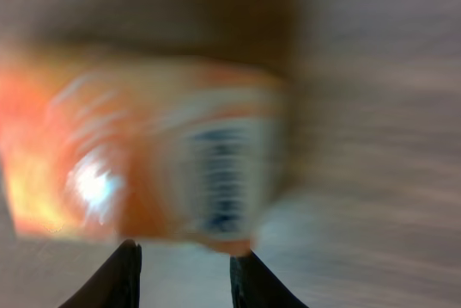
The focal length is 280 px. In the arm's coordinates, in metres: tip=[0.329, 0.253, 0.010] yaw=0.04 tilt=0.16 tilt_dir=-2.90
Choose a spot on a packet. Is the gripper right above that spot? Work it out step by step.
Packet: at (115, 189)
Spot straight below the gripper: (198, 224)
Gap right in the image ≈ -0.026 m
Gap up in the image ≈ 0.022 m
Image right, in the arm's axes = (cos(yaw), sin(yaw)) = (cos(0.04), sin(0.04)) = (0.999, 0.040)
Image up, in the arm's axes = (-sin(yaw), cos(yaw)) = (-0.040, 0.999)
Move = gap right × image right + gap up × image up = -0.026 × (0.999, 0.040) + 0.022 × (-0.040, 0.999) = (-0.027, 0.021) m
New position = tip + move = (0.329, 0.253) + (-0.027, 0.021) = (0.302, 0.274) m
Length of the move = √((-0.027)² + 0.021²) = 0.034 m
Lined up (within 0.02 m)? 0.034 ≥ 0.02, so no
